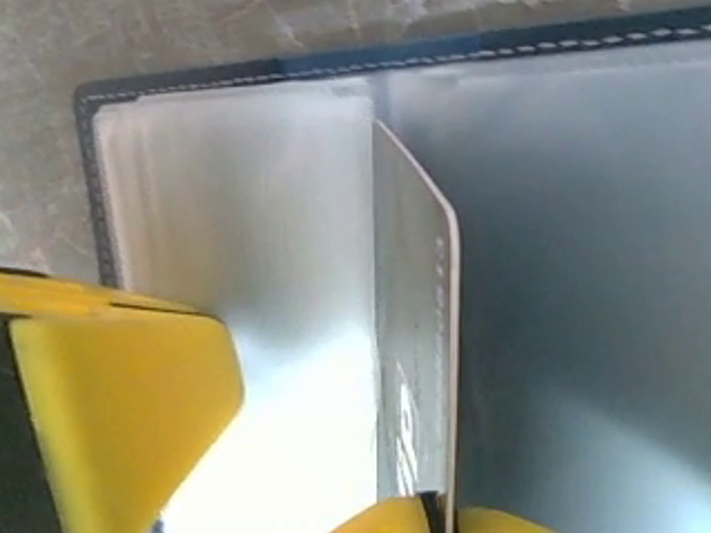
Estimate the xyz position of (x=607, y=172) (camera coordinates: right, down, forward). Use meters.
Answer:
(0.030, -0.011, 0.102)

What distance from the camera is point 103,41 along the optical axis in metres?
0.178

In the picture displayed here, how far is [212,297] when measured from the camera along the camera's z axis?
0.160 meters

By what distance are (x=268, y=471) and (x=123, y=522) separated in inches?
1.76

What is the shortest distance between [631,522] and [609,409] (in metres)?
0.015

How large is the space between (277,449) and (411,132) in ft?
0.217

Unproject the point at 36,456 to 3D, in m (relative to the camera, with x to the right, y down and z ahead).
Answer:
(-0.038, 0.023, 0.110)

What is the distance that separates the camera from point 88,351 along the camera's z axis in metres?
0.115

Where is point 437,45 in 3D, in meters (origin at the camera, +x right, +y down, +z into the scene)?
(0.012, -0.032, 0.122)

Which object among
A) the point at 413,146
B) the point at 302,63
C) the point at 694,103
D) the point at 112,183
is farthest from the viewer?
the point at 112,183

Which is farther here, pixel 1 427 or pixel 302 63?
pixel 302 63

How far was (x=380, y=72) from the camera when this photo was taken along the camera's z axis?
12.7 centimetres

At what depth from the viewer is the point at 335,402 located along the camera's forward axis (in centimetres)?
14.3

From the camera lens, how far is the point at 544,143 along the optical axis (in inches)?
4.19

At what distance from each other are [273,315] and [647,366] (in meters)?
0.067

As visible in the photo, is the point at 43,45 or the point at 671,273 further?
the point at 43,45

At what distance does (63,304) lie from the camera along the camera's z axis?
135 millimetres

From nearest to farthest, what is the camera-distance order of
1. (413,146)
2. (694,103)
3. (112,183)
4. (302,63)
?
(694,103) < (413,146) < (302,63) < (112,183)

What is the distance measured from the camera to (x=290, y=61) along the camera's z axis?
14.3 cm

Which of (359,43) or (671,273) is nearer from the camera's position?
(671,273)

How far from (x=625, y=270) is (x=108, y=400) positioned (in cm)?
6.8

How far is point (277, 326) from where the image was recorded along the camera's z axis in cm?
14.9
